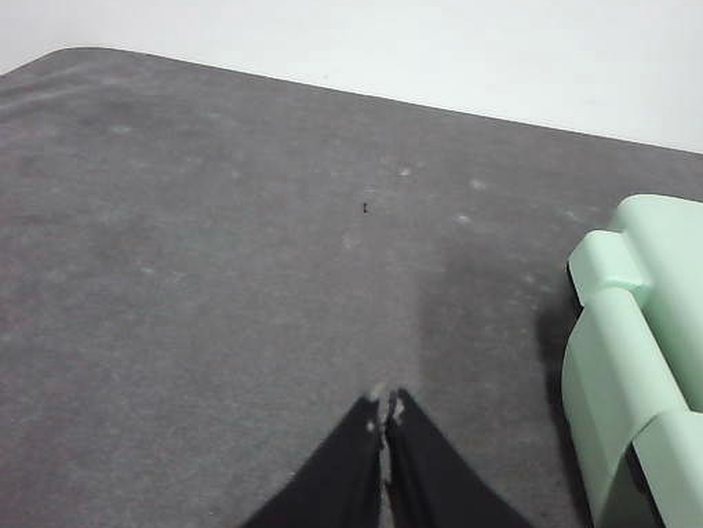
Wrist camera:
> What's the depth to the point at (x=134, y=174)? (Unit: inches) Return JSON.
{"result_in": 18.2}
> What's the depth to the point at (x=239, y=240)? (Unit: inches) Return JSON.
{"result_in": 16.0}
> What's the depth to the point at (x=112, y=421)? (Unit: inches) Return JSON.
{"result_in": 10.6}
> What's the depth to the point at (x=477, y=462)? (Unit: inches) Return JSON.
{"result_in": 10.8}
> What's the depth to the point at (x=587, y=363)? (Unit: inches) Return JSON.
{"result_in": 10.3}
